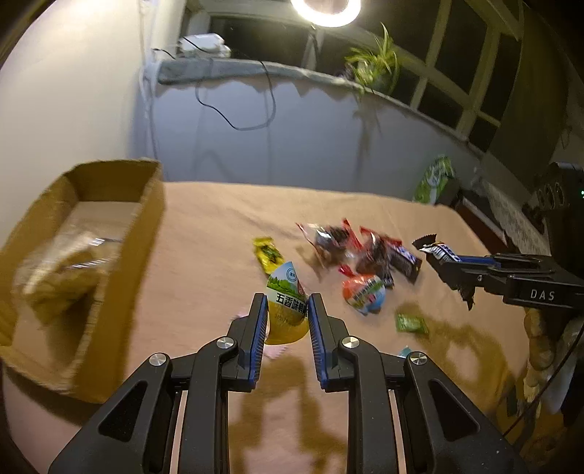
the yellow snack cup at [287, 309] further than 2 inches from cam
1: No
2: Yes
2: Yes
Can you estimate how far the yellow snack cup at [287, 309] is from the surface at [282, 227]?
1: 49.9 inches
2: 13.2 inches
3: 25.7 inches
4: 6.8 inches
4: 6.8 inches
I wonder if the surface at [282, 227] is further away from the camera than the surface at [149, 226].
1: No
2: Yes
2: Yes
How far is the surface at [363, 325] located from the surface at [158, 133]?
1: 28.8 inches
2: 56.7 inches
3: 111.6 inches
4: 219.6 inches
1: 28.8 inches
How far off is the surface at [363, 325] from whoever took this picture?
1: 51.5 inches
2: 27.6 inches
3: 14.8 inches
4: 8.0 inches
4: 8.0 inches
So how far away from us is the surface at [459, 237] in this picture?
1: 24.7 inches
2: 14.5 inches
2: 14.5 inches
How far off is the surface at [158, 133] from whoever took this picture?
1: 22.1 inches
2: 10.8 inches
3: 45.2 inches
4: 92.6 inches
1: 22.1 inches
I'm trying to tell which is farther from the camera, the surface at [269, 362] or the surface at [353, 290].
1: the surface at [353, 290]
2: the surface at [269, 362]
1: the surface at [353, 290]
